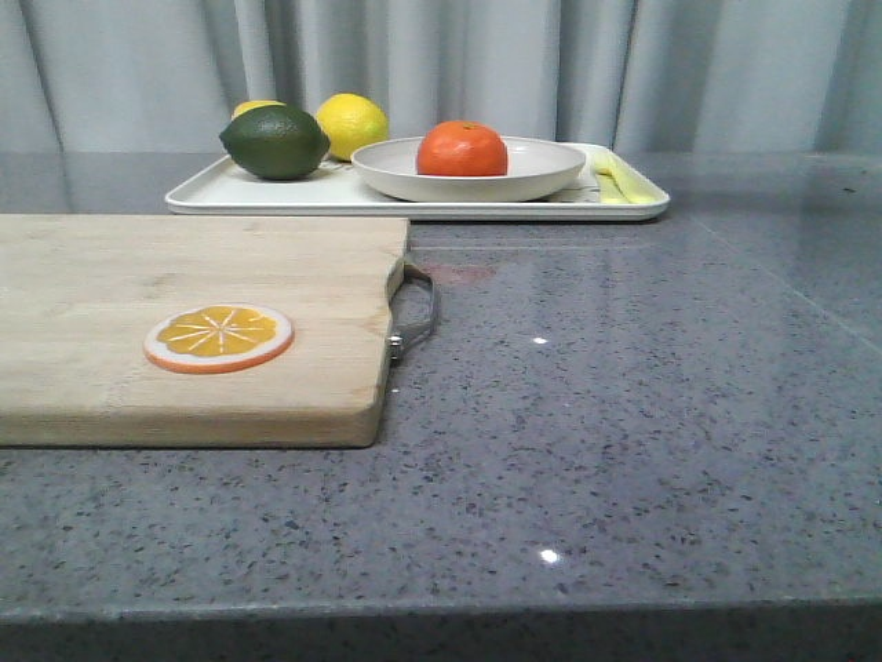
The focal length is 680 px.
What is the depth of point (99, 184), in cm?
77.9
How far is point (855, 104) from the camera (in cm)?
82.6
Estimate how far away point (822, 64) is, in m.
0.739
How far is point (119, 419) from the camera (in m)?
0.230
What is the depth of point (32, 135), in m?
0.736
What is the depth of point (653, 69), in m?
0.734
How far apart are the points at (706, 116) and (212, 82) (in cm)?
57.0
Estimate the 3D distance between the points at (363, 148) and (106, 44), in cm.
32.1
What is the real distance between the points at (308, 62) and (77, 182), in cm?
29.7
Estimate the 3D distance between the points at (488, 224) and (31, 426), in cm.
33.0
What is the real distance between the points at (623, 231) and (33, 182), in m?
0.646
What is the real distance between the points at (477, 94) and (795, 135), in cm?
36.4
